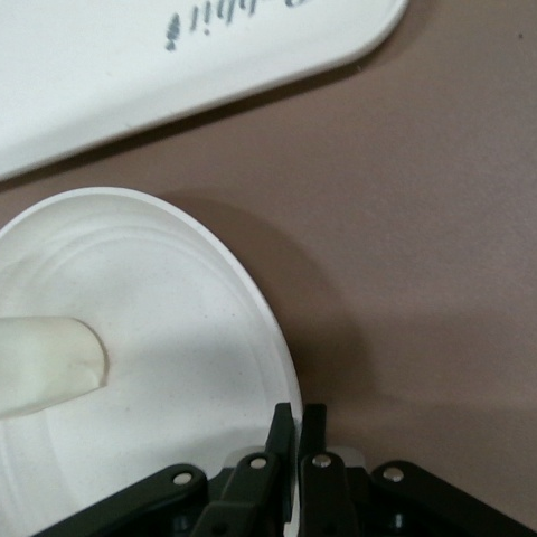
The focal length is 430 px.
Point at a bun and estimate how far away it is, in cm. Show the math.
Location: (36, 370)
Edge pixels: (23, 316), (41, 409)
Apparent size = √((41 − 23)² + (409 − 316)²) = 95 px
Actual size ≈ 3.8 cm
Depth = focal length × actual size ÷ apparent size = 430 × 3.8 ÷ 95 = 17.2 cm
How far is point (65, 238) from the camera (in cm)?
18.2
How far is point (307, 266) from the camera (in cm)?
18.0
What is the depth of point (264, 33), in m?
0.183
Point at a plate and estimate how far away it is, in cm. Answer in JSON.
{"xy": [138, 337], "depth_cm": 19.0}
